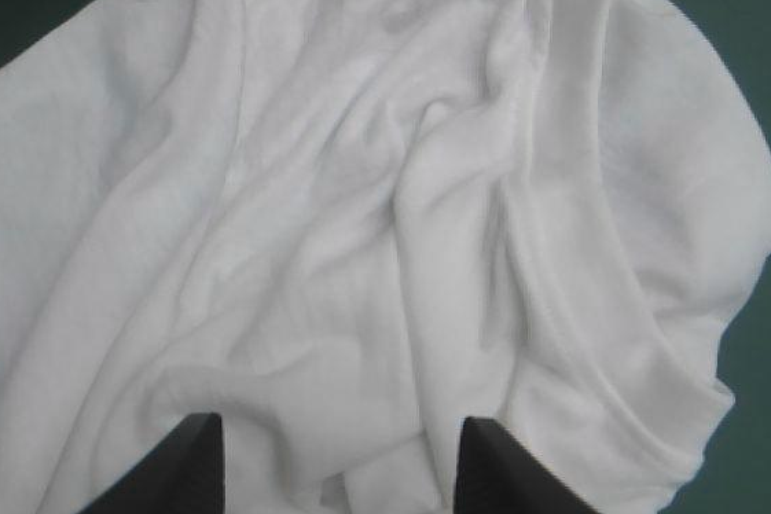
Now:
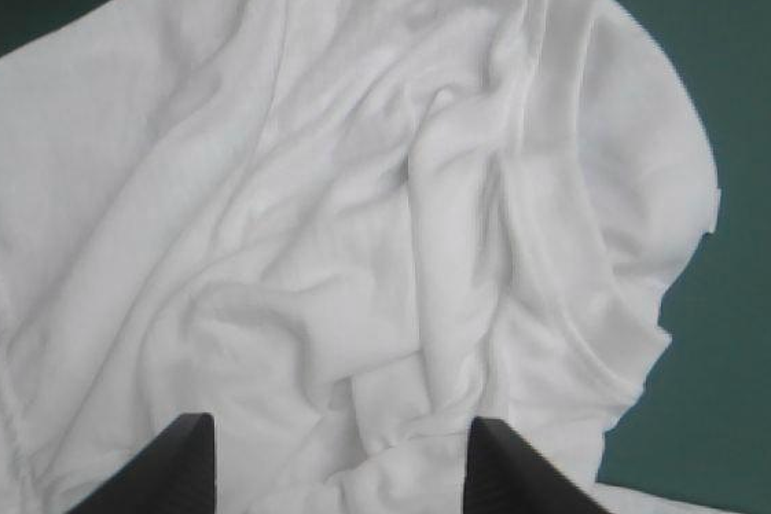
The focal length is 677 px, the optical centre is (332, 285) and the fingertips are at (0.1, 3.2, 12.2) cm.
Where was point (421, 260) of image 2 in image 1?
[415, 322]
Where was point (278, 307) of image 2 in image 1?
[245, 395]
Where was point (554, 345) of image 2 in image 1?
[589, 414]
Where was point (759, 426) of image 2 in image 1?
out of view
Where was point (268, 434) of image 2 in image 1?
out of view
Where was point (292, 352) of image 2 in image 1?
[268, 449]
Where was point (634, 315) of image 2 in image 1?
[685, 371]
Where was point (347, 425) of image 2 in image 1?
out of view
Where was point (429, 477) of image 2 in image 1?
out of view
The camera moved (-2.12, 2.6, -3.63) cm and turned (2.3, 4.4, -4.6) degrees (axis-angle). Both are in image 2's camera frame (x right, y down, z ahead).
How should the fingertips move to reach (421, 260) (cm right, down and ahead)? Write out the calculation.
In image 1: (415, 322)
Lens distortion: small
Corrected for the turn = (415, 322) rotated by (-2.3, -4.4, 4.6) degrees = (359, 353)
Shift in y = 353 - 260 = 93 px
Pixels from centre = 353 - 285 = 68 px
Depth = (focal length × move down - pixels from centre × move ahead) / shift = (677 × 2.6 - 68 × (-3.63)) / 93 = (1760.2 - (-246.84)) / 93 = 2007.04 / 93 = 21.6 cm
Right of the camera = (x - centre x) × depth / focal length = (421 - 332) × 21.6 / 677 = 2.8 cm
Down from the camera = (y - centre y) × depth / focal length = (260 - 285) × 21.6 / 677 = -0.8 cm
Offset = (right, down, depth) - fingertips = (2.8, -0.8, 21.6) - (0.1, 3.2, 12.2) = (2.7, -4.0, 9.4) cm
Would closing now pinch that exact spot? no
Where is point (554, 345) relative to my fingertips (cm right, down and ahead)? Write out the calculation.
In image 1: (589, 414)
Lens distortion: small
Corrected for the turn = (589, 414) rotated by (-2.3, -4.4, 4.6) degrees = (521, 457)
Shift in y = 457 - 345 = 112 px
Pixels from centre = 457 - 285 = 172 px
Depth = (focal length × move down - pixels from centre × move ahead) / shift = (677 × 2.6 - 172 × (-3.63)) / 112 = (1760.2 - (-624.36)) / 112 = 2384.56 / 112 = 21.3 cm
Right of the camera = (x - centre x) × depth / focal length = (554 - 332) × 21.3 / 677 = 7.0 cm
Down from the camera = (y - centre y) × depth / focal length = (345 - 285) × 21.3 / 677 = 1.9 cm
Offset = (right, down, depth) - fingertips = (7.0, 1.9, 21.3) - (0.1, 3.2, 12.2) = (6.9, -1.3, 9.1) cm
Would closing now pinch that exact spot? no
